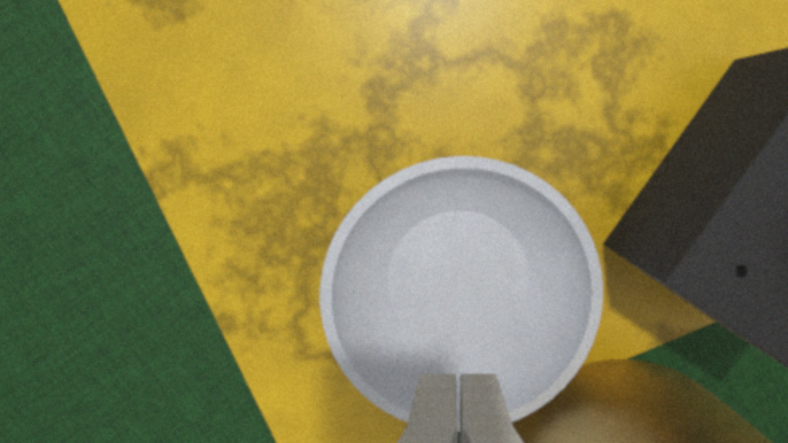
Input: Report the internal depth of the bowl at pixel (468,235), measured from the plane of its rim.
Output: Roughly 2.6 centimetres
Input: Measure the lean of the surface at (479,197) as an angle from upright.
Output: Roughly 48 degrees
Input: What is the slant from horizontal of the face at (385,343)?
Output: Roughly 44 degrees
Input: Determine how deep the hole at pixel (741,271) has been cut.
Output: Roughly 0.5 centimetres
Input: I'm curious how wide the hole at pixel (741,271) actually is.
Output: Roughly 0.4 centimetres
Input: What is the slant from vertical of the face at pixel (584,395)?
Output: Roughly 2 degrees
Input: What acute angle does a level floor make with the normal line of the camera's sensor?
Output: Roughly 81 degrees
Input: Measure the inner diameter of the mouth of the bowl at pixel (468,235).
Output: Roughly 10.3 centimetres
